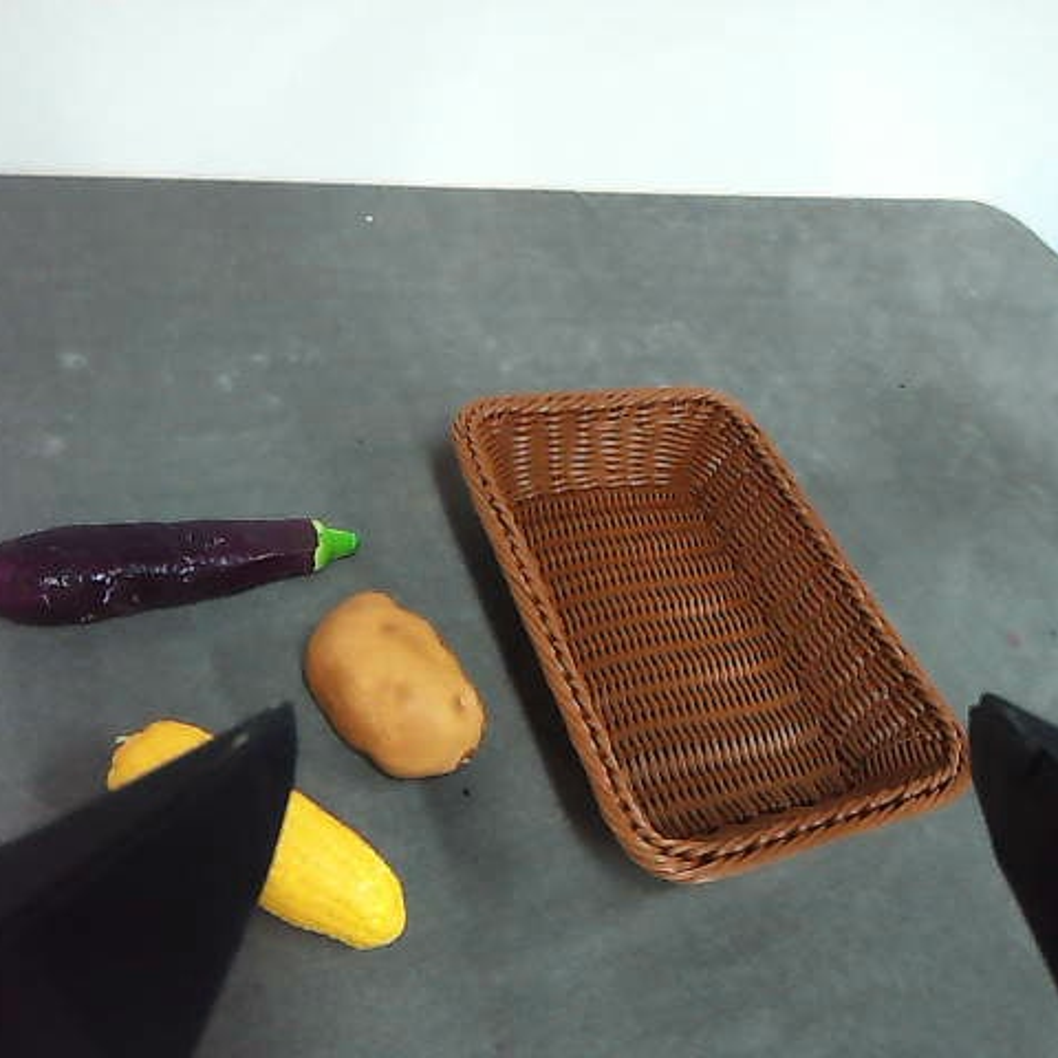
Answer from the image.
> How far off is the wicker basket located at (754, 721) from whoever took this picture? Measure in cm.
53.9 cm
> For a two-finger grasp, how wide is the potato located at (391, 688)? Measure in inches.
2.4 in
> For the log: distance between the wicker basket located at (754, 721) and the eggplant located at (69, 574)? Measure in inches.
13.4 in
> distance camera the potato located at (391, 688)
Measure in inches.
17.1 in
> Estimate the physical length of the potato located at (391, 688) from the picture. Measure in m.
0.090 m
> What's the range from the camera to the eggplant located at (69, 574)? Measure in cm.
45.0 cm
